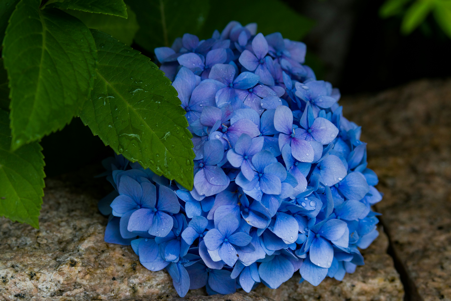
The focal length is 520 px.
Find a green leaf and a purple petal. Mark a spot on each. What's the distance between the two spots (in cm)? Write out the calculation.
Green leaf: at (139, 112), depth ≈ 30.5 cm
Purple petal: at (184, 85), depth ≈ 32.0 cm
Offset across the image ≈ 3.1 cm
Depth offset = 32.0 - 30.5 = 1.5 cm
Total distance = sqrt(offset across the image^2 + depth offset^2) = sqrt(3.1^2 + 1.5^2) = 3.4 cm
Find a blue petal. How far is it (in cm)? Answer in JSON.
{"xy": [276, 271], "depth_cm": 32.1}
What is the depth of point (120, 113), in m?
0.304
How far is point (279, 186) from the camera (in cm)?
29.3
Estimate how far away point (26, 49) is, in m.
0.274
